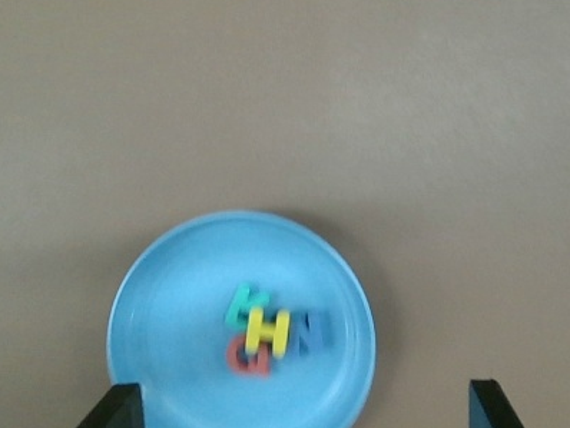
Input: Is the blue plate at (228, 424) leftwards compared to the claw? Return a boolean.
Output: true
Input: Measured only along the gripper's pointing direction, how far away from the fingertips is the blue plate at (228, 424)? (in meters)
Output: The gripper's remaining advance to be level with the blue plate at (228, 424) is 0.246 m.
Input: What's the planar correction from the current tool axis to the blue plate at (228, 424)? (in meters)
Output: In gripper coordinates, pointing the fingers straight at the blue plate at (228, 424) calls for a shift of 0.076 m to the left and 0.153 m down.
